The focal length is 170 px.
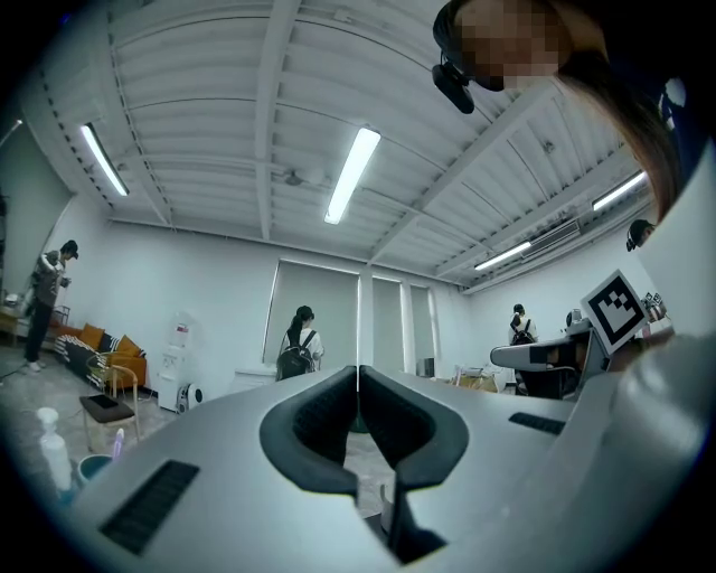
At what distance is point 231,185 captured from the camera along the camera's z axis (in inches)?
83.51

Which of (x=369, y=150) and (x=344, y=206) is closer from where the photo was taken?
(x=369, y=150)

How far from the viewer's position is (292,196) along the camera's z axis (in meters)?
2.528

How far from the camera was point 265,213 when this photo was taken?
2545 mm

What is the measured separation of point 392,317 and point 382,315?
31.1cm

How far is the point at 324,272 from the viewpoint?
4046mm

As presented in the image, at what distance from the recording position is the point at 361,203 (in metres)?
2.720

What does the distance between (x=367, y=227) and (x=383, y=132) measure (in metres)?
1.854

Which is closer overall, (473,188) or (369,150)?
(369,150)

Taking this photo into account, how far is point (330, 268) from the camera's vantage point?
407.7 centimetres

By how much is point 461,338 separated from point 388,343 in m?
2.745

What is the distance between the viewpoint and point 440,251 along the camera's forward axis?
13.335ft

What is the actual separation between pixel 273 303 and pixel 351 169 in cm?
294.7

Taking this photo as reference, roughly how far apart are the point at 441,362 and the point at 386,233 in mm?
3807

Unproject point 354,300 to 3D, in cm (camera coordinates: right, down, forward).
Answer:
(-13.3, 36.2, 412.0)

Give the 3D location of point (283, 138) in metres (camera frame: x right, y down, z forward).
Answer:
(-0.942, -1.837, 1.596)

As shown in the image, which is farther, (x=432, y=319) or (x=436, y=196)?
(x=432, y=319)

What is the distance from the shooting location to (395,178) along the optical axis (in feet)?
7.329

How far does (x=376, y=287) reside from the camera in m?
4.447

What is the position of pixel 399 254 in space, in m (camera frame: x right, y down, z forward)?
(1.050, -0.812, 4.276)

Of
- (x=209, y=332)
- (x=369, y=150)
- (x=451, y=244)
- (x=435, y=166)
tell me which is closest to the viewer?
(x=369, y=150)

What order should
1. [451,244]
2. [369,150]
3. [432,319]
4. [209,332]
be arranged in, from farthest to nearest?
[432,319]
[451,244]
[209,332]
[369,150]

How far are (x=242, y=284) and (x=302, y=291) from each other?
4.284ft
